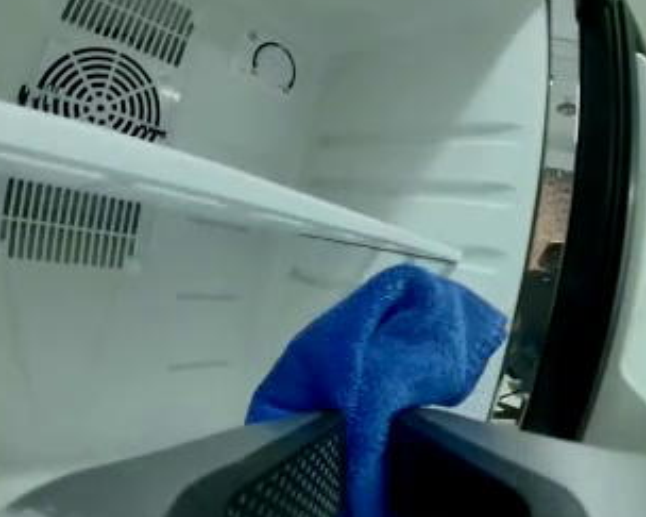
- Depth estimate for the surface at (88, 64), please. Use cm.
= 16.0
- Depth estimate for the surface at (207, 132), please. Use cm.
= 23.0
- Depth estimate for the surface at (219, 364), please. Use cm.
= 27.7
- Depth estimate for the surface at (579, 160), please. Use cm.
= 15.2
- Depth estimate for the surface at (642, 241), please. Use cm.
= 14.6
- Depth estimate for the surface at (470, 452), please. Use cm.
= 7.0
